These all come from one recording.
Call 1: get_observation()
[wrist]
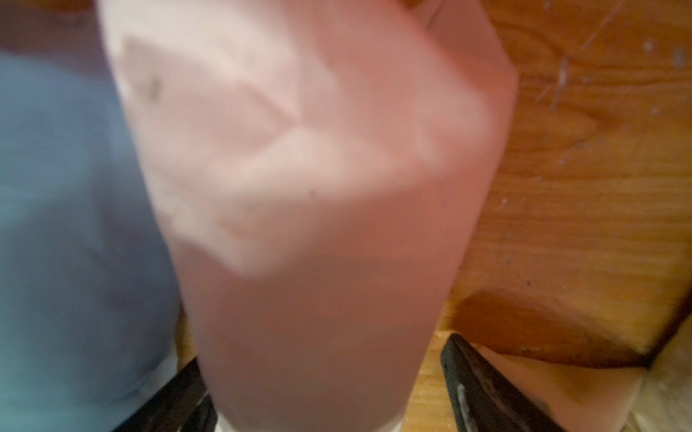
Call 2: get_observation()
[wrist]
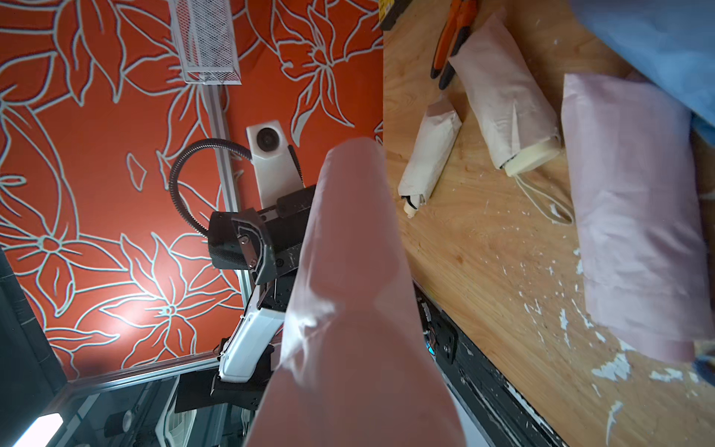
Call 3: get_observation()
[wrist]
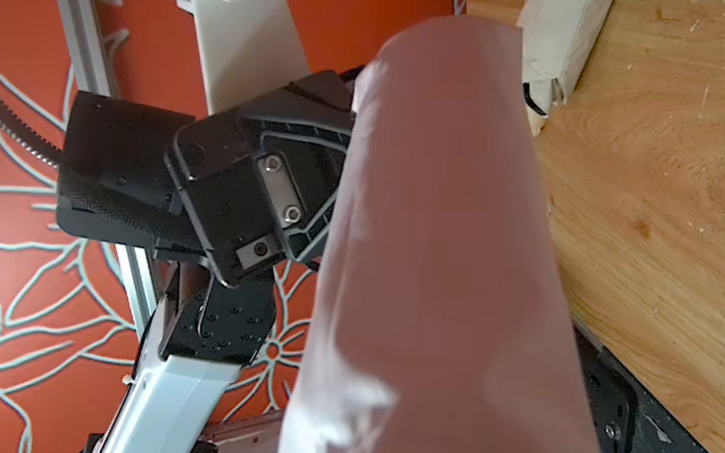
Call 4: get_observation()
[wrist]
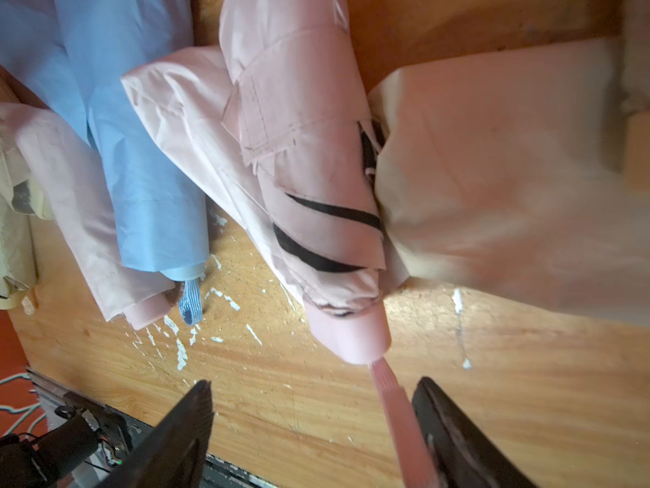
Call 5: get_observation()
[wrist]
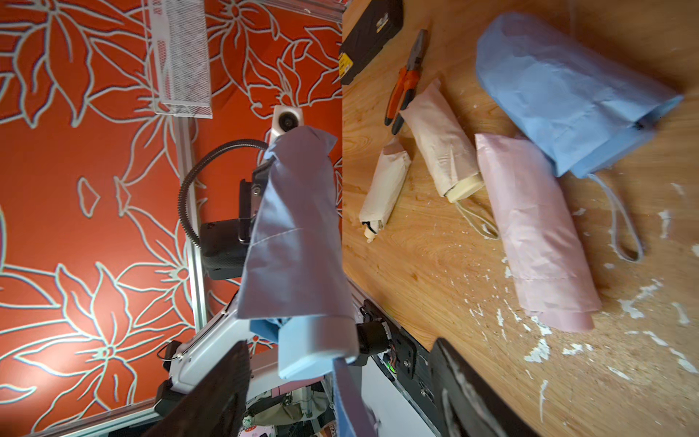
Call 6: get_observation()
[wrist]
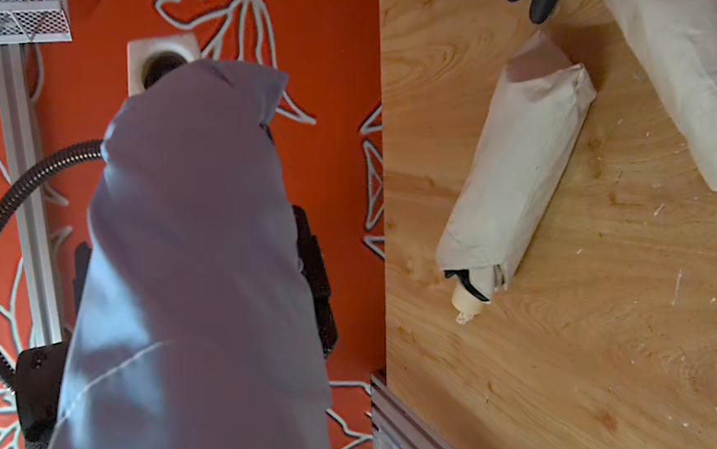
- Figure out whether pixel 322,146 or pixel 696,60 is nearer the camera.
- pixel 696,60
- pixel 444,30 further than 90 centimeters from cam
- no
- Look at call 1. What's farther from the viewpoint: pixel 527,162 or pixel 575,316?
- pixel 575,316
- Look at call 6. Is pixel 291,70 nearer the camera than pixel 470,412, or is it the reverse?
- pixel 470,412
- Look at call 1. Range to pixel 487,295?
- 9.7 centimeters
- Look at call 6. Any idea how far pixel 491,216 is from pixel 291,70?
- 36.2 centimeters
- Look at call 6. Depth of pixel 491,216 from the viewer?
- 44.0 centimeters
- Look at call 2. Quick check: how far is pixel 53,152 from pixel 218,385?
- 60.4 centimeters
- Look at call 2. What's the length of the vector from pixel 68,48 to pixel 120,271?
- 47.9 centimeters
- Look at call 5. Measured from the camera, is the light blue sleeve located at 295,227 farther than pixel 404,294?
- no
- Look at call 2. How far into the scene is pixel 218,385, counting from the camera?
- 45.2 centimeters
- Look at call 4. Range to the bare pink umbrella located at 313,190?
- 10.3 centimeters
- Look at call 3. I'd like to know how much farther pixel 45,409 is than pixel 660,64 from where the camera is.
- 44.4 centimeters
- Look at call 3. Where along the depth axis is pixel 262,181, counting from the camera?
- 24.8 centimeters
